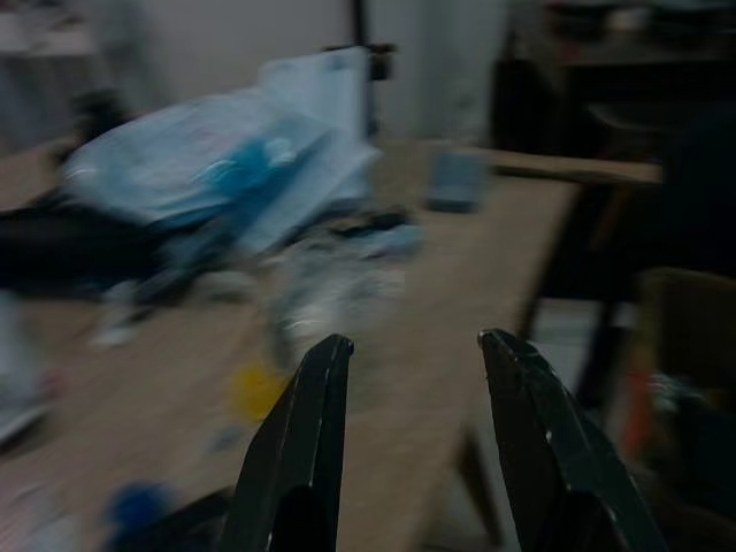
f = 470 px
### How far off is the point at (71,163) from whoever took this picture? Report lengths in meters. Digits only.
0.380

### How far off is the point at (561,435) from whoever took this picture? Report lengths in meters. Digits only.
0.070

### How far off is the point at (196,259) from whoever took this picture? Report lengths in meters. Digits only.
0.346

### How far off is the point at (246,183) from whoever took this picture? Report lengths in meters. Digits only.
0.377

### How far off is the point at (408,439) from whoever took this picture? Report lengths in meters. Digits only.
0.231

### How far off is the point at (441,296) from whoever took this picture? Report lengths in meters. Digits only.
0.317

